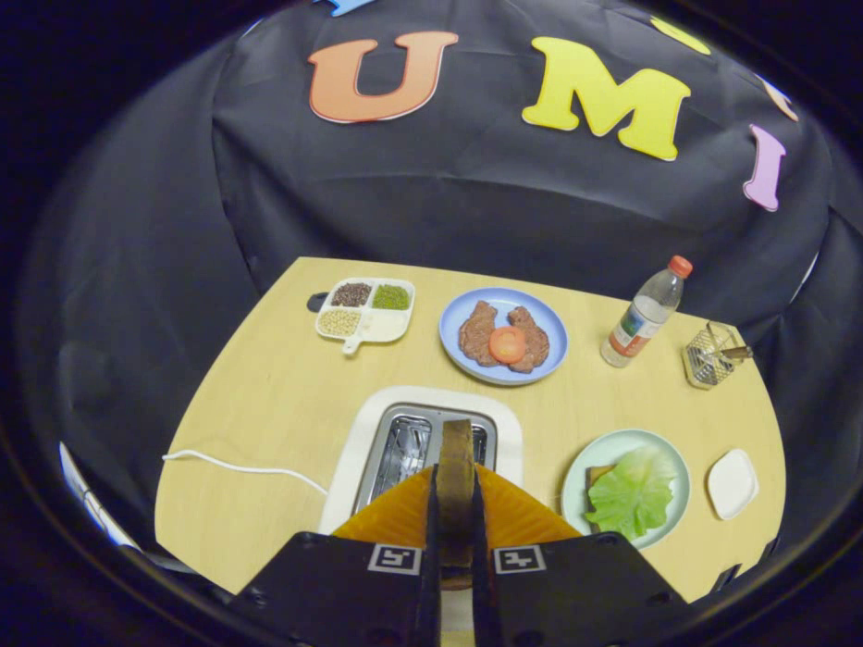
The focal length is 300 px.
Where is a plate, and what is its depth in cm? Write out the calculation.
Position in the image: (502, 297)
Edge pixels: (439, 323), (566, 349)
Size in the image = sqrt((566 - 439)^2 + (349 - 323)^2) = 130 px
True size: about 20.6 cm
Depth = focal length * true size / size in the image = 300 * 20.6 / 130 = 47.5 cm
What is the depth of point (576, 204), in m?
0.56
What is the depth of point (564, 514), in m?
0.26
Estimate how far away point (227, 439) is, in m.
0.29
